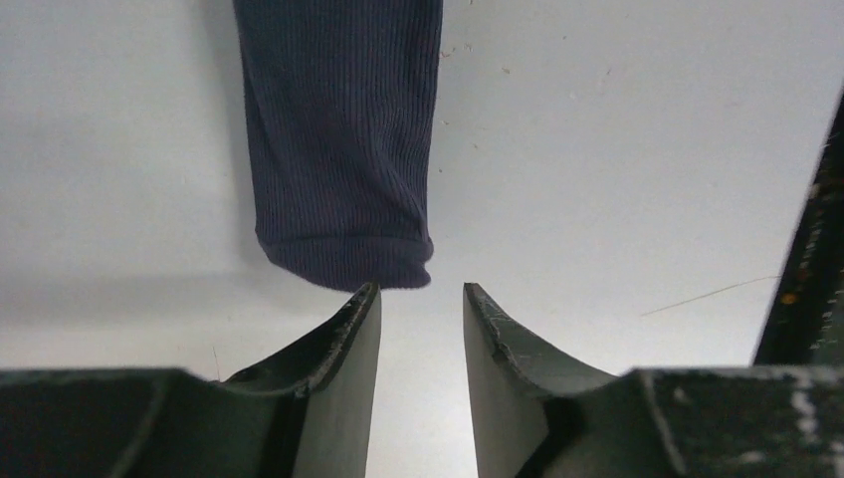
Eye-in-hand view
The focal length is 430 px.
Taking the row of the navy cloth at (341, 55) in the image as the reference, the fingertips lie below it.
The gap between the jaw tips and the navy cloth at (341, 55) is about 3.9 in.
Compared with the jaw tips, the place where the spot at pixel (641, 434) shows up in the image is lower.
